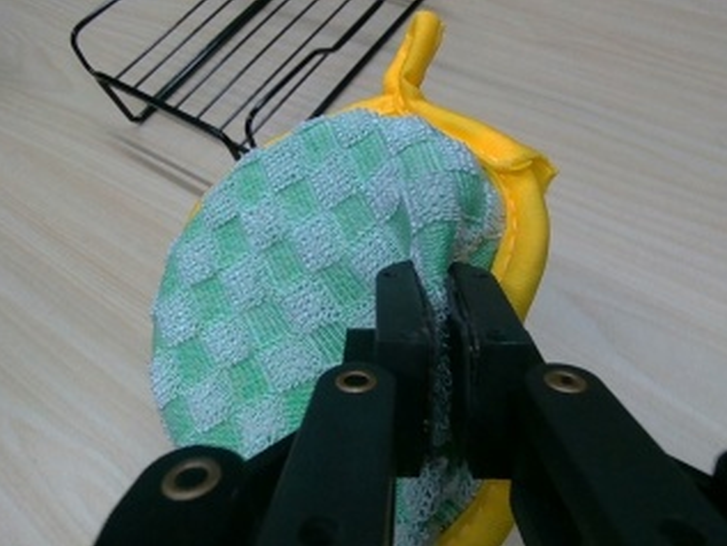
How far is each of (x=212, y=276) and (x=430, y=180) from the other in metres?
0.07

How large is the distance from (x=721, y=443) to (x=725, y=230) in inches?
4.16

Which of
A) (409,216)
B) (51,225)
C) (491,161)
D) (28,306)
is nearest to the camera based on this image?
(409,216)

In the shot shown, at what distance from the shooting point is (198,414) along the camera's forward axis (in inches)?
5.24

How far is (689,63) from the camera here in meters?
0.29

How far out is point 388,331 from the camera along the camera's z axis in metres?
0.08

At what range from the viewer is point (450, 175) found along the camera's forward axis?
0.11m

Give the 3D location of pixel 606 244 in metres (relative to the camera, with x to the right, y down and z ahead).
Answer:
(0.122, -0.014, 0.244)

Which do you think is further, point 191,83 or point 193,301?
point 191,83

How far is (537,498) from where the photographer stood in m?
0.07

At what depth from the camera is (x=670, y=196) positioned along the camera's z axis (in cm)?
25.1

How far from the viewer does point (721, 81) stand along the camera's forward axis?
279mm

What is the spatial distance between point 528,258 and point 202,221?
9.8 centimetres

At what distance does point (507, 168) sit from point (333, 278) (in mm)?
58

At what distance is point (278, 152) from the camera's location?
0.497 ft

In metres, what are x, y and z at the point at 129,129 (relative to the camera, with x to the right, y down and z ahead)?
(-0.154, -0.095, 0.336)

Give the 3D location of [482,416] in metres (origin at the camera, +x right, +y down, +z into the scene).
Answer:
(0.018, 0.022, 0.076)

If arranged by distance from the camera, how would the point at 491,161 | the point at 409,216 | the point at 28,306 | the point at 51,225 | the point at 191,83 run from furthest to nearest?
the point at 191,83
the point at 51,225
the point at 28,306
the point at 491,161
the point at 409,216

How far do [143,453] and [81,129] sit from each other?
228mm

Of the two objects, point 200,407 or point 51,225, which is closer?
point 200,407

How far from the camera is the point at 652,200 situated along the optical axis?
251 mm

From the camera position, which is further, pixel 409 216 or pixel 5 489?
pixel 5 489

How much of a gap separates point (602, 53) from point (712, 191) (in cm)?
11.4
